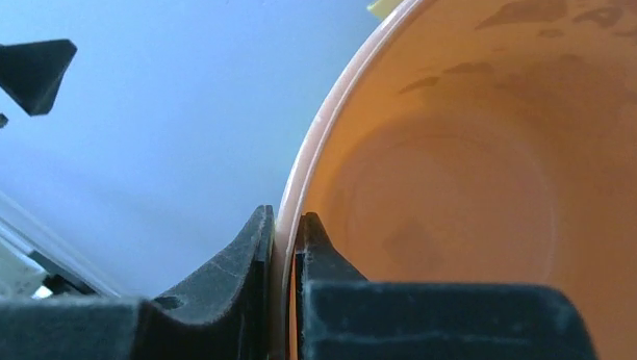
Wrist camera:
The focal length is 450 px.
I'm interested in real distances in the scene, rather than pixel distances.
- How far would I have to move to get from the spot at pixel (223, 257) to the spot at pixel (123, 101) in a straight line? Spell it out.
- twenty-seven inches
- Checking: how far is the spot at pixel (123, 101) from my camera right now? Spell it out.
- twenty-eight inches
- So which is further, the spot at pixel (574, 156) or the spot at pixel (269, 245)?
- the spot at pixel (574, 156)
